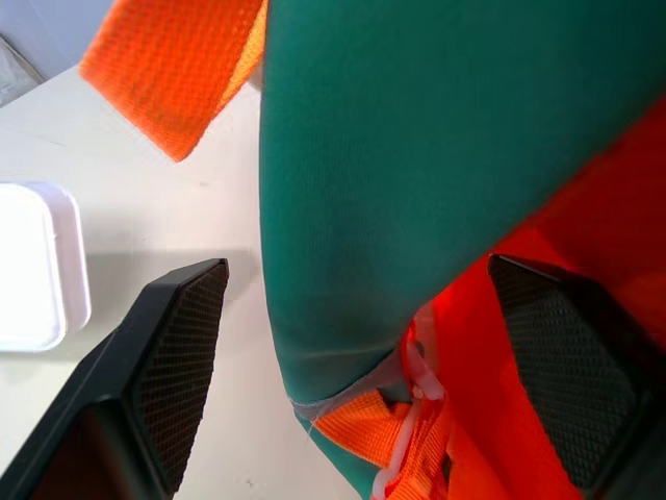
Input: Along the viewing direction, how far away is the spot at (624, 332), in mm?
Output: 65 mm
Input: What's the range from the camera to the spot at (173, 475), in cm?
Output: 7.1 cm
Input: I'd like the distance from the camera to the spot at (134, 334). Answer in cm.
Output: 6.6 cm
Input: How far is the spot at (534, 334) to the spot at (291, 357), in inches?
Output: 2.3 in
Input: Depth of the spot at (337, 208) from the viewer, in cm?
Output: 7.1 cm
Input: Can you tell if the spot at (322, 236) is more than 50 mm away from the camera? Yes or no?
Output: Yes
